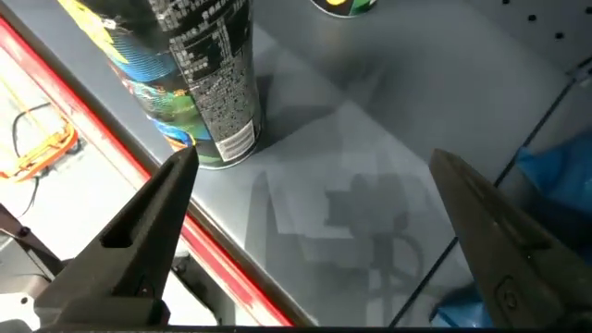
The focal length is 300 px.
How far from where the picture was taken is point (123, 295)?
0.215ft

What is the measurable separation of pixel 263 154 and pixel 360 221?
85 millimetres

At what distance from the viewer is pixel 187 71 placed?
0.12 m

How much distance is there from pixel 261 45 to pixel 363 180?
142 millimetres

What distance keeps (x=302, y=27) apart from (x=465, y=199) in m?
0.22

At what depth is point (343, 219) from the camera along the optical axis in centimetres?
21.4

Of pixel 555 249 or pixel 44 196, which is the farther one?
pixel 44 196

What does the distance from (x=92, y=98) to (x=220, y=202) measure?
133 millimetres

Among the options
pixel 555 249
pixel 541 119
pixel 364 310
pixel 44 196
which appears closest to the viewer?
pixel 555 249

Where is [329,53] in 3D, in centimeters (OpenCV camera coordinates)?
(3.1, -9.7, 26.2)

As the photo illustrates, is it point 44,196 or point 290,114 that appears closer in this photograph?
point 290,114

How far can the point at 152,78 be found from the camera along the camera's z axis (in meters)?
0.12

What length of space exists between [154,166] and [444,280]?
0.22 m

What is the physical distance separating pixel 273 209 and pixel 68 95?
0.18 m

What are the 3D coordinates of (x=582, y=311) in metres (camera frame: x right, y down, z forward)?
(0.060, 0.031, 0.062)

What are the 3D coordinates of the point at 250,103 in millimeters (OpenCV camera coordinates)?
(-24, -34, 168)

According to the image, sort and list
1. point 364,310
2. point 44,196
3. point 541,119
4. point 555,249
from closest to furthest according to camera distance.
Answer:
point 555,249, point 364,310, point 541,119, point 44,196

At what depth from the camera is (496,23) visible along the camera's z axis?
0.27m

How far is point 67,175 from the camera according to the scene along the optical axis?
111.7cm

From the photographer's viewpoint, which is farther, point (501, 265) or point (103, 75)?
point (103, 75)

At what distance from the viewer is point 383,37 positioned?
27.3 cm

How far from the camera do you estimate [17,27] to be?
0.25 metres

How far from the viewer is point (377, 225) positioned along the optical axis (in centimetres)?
21.5
